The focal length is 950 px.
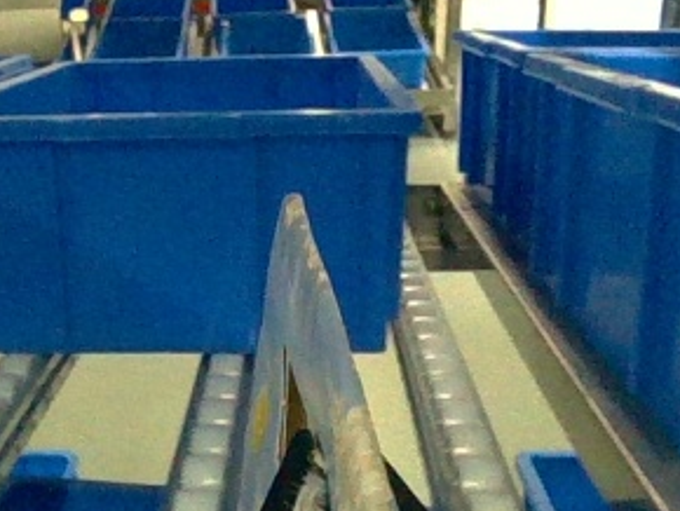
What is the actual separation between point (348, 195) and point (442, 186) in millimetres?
412

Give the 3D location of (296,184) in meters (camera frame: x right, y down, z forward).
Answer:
(-0.030, -0.047, 0.621)

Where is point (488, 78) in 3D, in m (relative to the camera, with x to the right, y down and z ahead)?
(0.130, -0.159, 0.863)

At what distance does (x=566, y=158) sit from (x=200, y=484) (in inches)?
12.36

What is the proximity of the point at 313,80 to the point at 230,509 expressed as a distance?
566mm

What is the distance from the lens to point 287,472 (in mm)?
85

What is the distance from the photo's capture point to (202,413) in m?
0.58

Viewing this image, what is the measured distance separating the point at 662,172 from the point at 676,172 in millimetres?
17

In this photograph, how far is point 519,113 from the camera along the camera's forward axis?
2.486 ft

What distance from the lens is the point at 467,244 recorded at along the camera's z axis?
90.9 centimetres

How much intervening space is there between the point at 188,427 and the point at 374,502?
523mm

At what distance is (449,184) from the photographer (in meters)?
1.02

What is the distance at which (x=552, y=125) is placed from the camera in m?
0.67

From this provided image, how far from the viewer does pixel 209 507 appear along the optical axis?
47.2 centimetres

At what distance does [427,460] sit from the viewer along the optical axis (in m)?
0.55

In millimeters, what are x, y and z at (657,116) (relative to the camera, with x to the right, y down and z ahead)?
(140, -62, 438)

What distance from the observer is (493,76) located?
0.84 metres

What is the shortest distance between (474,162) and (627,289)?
45.5 cm
